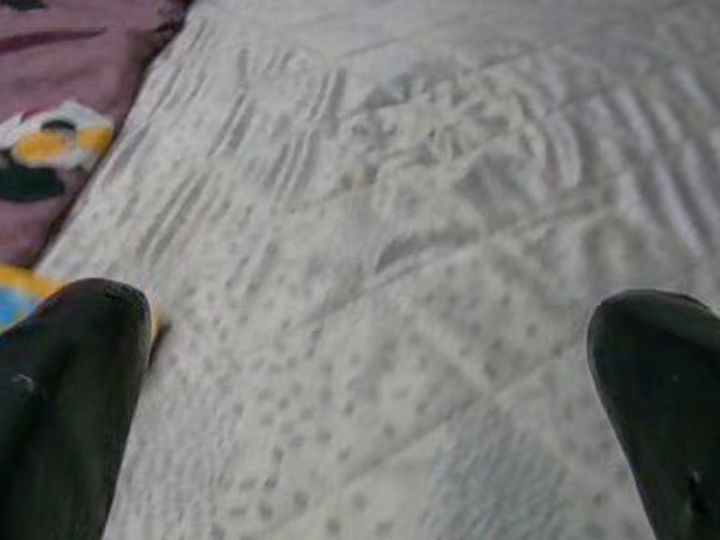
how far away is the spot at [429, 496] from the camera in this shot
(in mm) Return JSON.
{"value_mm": 320}
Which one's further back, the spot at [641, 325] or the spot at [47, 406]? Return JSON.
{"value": "spot at [641, 325]"}
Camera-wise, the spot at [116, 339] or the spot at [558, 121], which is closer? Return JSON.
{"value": "spot at [116, 339]"}
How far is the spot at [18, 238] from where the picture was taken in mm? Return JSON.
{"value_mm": 433}
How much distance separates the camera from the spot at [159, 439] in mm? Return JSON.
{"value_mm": 339}
